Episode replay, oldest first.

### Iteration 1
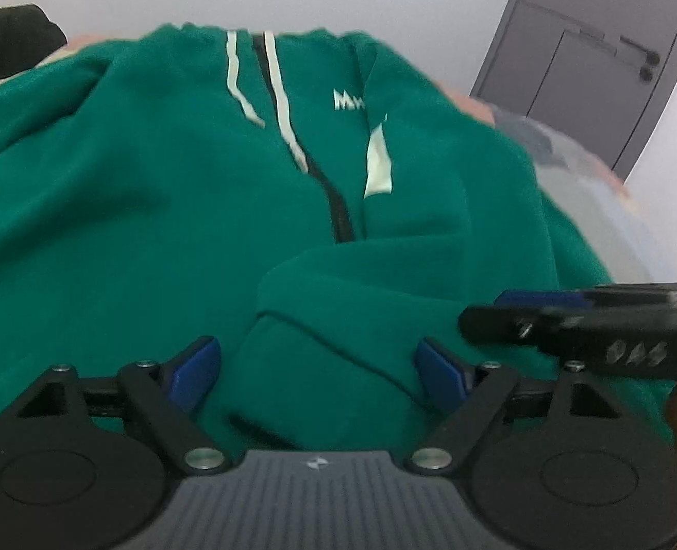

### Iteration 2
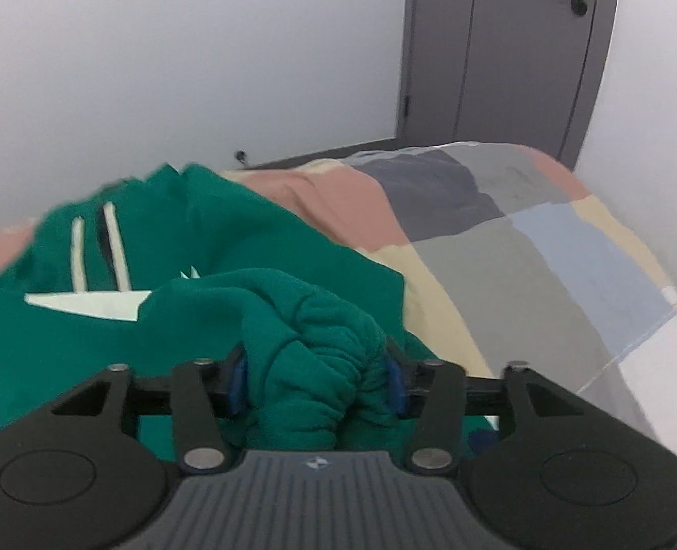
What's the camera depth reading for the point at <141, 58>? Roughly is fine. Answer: 113 centimeters
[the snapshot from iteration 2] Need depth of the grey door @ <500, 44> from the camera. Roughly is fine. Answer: 103 centimeters
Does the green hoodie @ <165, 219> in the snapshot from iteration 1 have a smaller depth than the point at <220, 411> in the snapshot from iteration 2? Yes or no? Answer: no
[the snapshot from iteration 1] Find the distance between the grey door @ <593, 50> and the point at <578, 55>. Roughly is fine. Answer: 7 centimeters
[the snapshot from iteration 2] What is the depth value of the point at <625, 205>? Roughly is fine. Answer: 83 centimeters
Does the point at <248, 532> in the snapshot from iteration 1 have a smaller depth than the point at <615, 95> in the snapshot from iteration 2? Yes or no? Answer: yes
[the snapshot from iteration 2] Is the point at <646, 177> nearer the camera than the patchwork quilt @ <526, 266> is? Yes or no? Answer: no
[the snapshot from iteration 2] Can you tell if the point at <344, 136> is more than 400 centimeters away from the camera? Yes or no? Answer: no
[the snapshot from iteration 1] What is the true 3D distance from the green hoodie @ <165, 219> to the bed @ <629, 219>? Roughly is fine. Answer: 73 centimeters
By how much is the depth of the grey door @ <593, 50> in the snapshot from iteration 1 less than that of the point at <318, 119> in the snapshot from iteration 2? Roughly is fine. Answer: 60 centimeters
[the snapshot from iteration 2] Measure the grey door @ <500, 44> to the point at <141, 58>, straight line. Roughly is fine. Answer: 128 centimeters
